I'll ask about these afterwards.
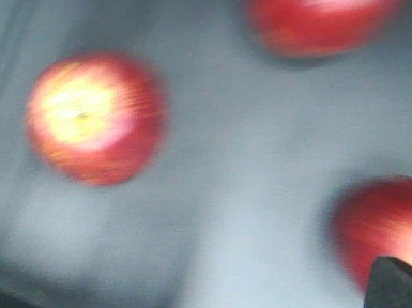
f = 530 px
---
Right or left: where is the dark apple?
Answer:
left
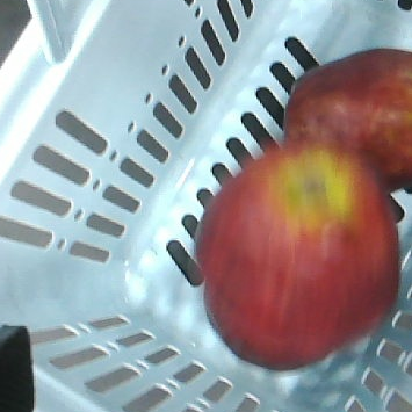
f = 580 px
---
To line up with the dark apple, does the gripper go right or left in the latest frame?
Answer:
right
